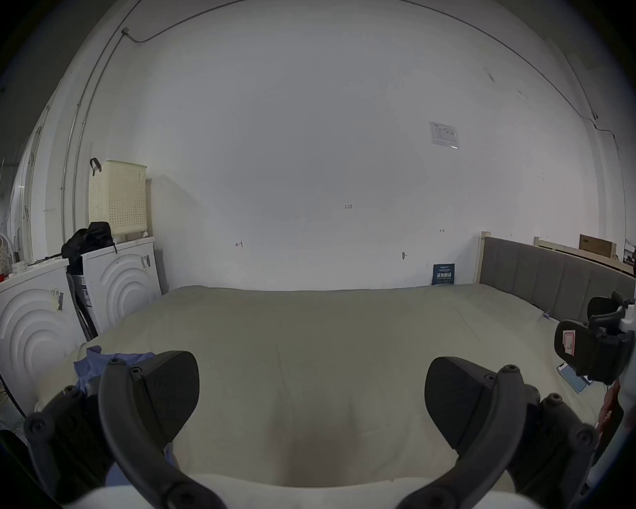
**Which of the point at (207, 371) or the point at (456, 327) is the shorter distance from the camera?**
the point at (207, 371)

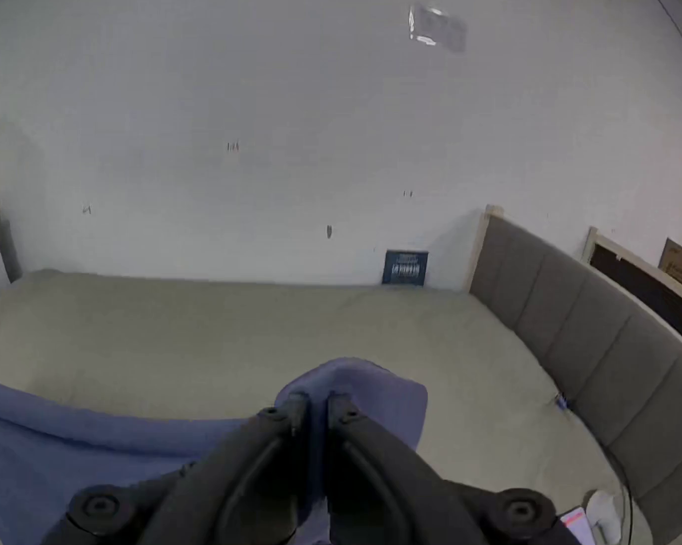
**Which of the point at (359, 238) or the point at (441, 414) is the shorter distance from the camera?**
the point at (441, 414)

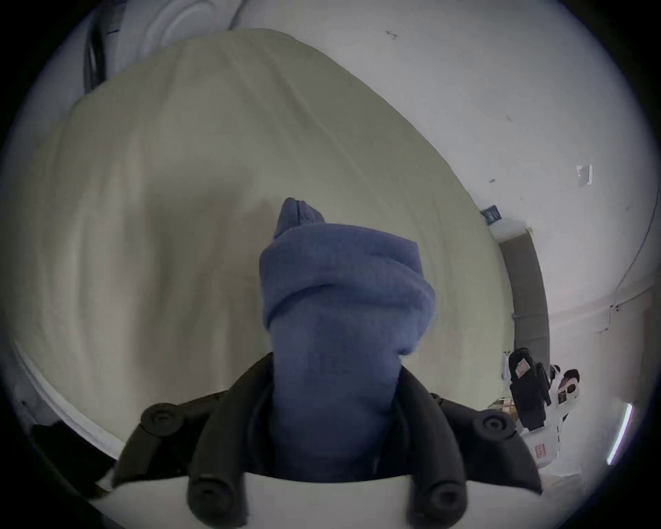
**Which of the point at (197, 377) or the point at (443, 245) is the shorter distance from the camera?**
the point at (197, 377)

